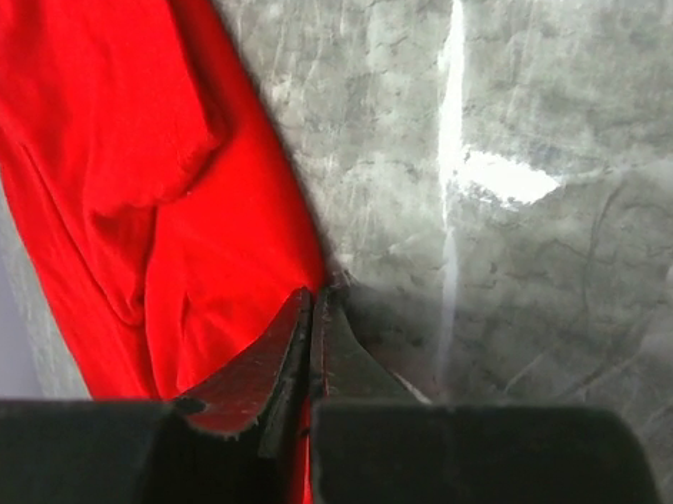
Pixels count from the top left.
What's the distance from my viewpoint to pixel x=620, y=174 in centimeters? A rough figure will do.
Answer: About 9 cm.
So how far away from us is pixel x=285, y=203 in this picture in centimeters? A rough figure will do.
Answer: About 14 cm.
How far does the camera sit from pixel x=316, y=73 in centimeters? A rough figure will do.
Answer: About 13 cm.
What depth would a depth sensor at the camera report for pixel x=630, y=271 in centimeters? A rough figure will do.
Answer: About 9 cm.
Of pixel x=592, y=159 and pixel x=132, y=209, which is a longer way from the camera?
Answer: Pixel x=132, y=209.
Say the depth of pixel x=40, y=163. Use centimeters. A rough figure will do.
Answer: About 24 cm.
